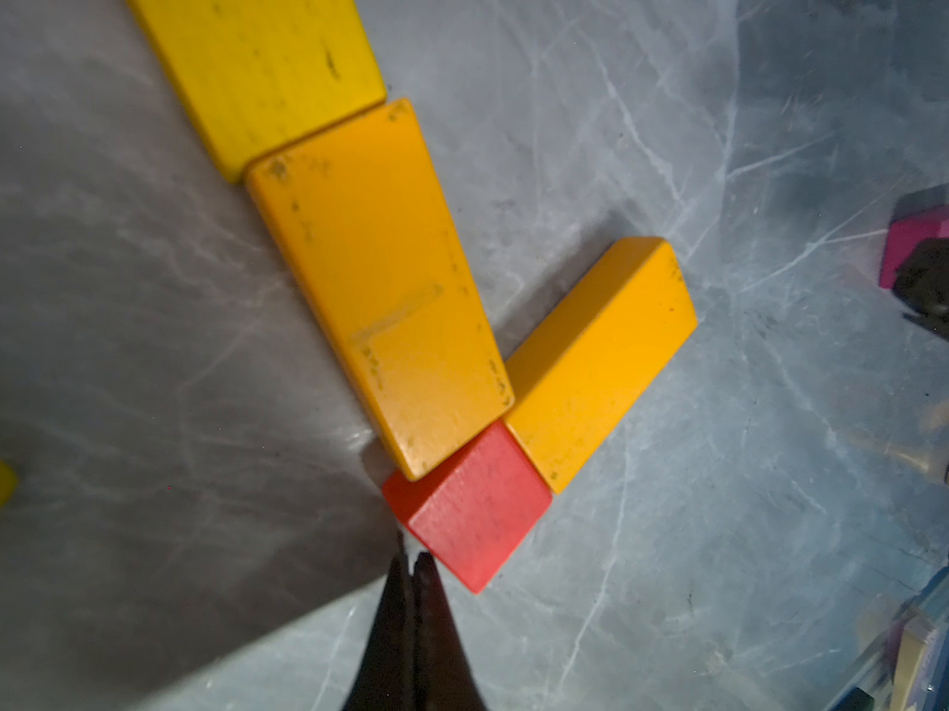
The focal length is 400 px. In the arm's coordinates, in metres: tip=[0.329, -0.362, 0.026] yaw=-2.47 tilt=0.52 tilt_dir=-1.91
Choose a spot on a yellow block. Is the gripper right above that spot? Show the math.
Yellow block: at (347, 194)
Where the gripper would land: (401, 552)
Offset right in the picture ≈ -0.016 m
Offset up in the picture ≈ 0.079 m
Picture right, in the arm's axes = (cos(yaw), sin(yaw)) = (cos(-2.47), sin(-2.47)) = (-0.783, -0.622)
Picture up, in the arm's axes = (-sin(yaw), cos(yaw)) = (0.622, -0.783)
Move = offset right × picture right + offset up × picture up = -0.016 × (-0.783, -0.622) + 0.079 × (0.622, -0.783) = (0.062, -0.052) m
Goal = tip + move = (0.329, -0.362) + (0.062, -0.052) = (0.391, -0.414) m
Length of the move = √(0.062² + (-0.052)²) = 0.081 m
Lined up (within 0.02 m)? 0.081 ≥ 0.02, so no
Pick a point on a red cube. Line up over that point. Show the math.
Red cube: at (473, 507)
Where the gripper would land: (401, 552)
Offset right in the picture ≈ 0.012 m
Offset up in the picture ≈ 0.016 m
Picture right, in the arm's axes = (cos(yaw), sin(yaw)) = (cos(-2.47), sin(-2.47)) = (-0.783, -0.622)
Picture up, in the arm's axes = (-sin(yaw), cos(yaw)) = (0.622, -0.783)
Move = offset right × picture right + offset up × picture up = 0.012 × (-0.783, -0.622) + 0.016 × (0.622, -0.783) = (0.001, -0.020) m
Goal = tip + move = (0.329, -0.362) + (0.001, -0.020) = (0.330, -0.382) m
Length of the move = √(0.001² + (-0.020)²) = 0.02002 m
Lined up to begin with (within 0.02 m)? 0.02002 ≥ 0.02, so no
